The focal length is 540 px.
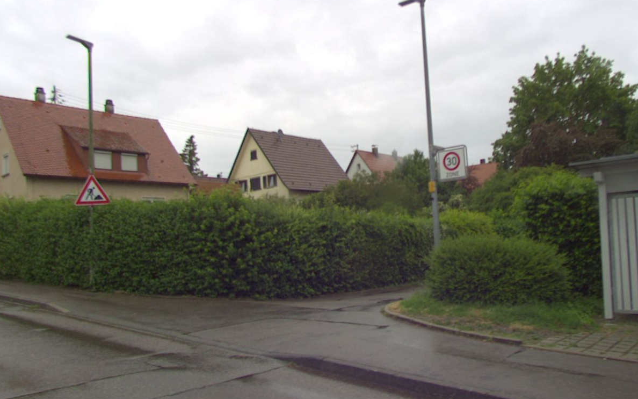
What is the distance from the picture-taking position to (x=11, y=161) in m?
31.6

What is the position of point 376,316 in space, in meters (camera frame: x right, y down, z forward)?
(1.80, 3.52, 16.37)

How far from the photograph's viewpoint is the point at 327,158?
52587 mm

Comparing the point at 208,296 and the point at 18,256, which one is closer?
the point at 208,296

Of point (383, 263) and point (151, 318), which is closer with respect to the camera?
point (151, 318)

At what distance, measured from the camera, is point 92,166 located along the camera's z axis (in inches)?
1291

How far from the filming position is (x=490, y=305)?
8.34m

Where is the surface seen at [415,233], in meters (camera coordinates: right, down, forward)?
(3.35, 1.14, 18.24)

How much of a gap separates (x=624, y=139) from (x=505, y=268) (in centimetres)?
2983

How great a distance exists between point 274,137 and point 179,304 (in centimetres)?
3760

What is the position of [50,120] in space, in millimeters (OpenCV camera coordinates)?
(-16617, -4717, 34572)

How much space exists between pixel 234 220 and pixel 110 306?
359cm

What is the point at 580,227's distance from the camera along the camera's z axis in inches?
380

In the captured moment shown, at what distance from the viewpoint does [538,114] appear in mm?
36139

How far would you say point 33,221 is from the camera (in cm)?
1604

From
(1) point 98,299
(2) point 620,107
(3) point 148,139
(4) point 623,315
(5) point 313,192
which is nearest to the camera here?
(4) point 623,315

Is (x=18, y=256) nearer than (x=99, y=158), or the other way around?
(x=18, y=256)

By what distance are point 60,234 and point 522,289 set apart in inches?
456

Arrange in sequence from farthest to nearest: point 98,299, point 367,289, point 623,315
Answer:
point 367,289, point 98,299, point 623,315

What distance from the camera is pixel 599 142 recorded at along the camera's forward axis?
31378 millimetres

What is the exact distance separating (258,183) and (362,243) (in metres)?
31.8

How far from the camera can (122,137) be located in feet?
121

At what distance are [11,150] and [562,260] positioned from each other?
31.6 meters
